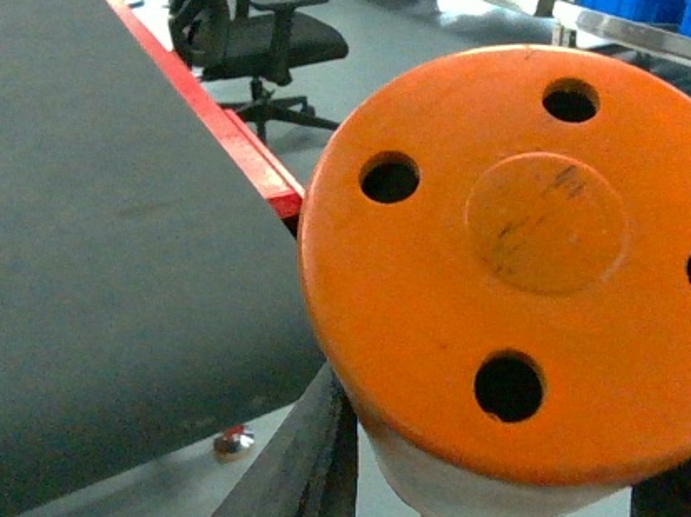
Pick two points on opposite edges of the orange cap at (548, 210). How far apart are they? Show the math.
True size: about 4.4 cm
Endpoints: (548, 47), (548, 484)
Apparent size = 484 - 47 = 437 px
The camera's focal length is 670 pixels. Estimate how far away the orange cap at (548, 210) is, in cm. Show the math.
Distance = focal length * true size / apparent size = 670 * 4.4 / 437 = 6.7 cm
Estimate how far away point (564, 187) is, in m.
0.06
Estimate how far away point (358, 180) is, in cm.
6.7
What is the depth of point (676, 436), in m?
0.06
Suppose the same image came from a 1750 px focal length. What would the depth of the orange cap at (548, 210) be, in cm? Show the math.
Distance = focal length * true size / apparent size = 1750 * 4.4 / 437 = 17.6 cm
